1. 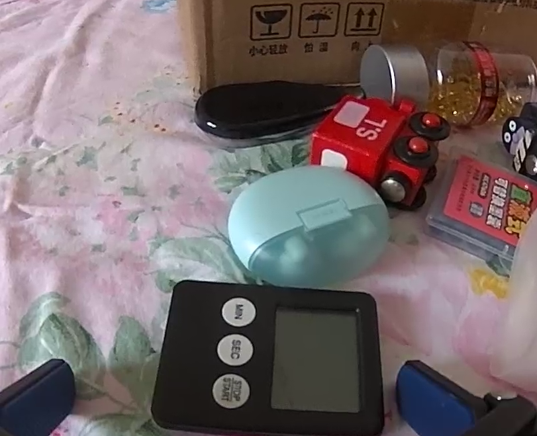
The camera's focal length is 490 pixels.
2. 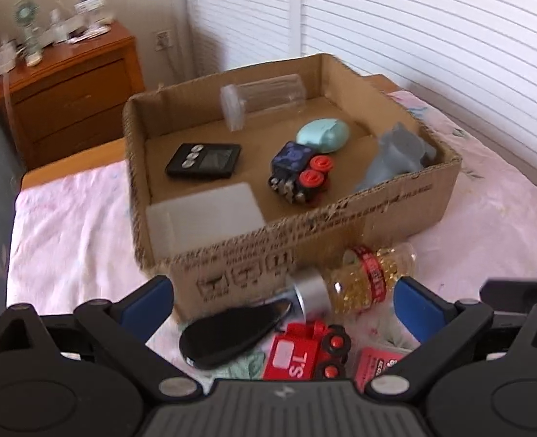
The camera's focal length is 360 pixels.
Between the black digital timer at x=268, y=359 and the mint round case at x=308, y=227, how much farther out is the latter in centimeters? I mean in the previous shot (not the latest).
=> Roughly 2.2 cm
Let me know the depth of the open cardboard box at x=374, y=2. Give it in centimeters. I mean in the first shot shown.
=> Roughly 22.6 cm
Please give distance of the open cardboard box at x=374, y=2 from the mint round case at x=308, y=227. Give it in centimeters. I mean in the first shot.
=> Roughly 13.2 cm
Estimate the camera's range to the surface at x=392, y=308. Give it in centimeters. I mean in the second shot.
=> Roughly 25.9 cm
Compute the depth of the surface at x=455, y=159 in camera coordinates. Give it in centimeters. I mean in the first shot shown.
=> Roughly 21.4 cm
